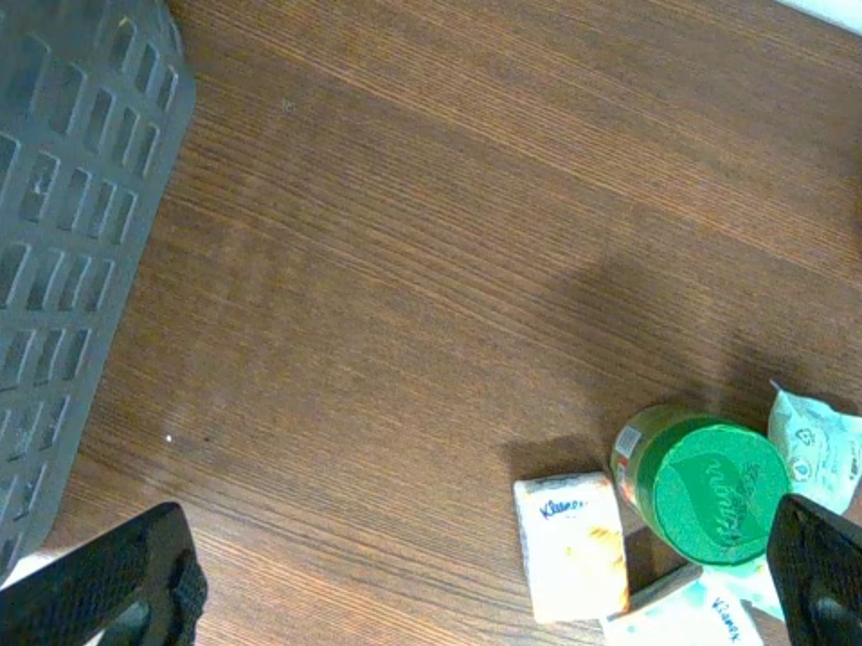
> What side-to-side motion aligns the claw with the dark grey basket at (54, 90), in cm? A rough figure will do. Use signs: + is left.
17
> How far past the fingertips, in the pointing direction, is the dark grey basket, in cm? A rough figure will do.
17
> As seen by the hand camera, should the hand move up or down to line up on the dark grey basket?
up
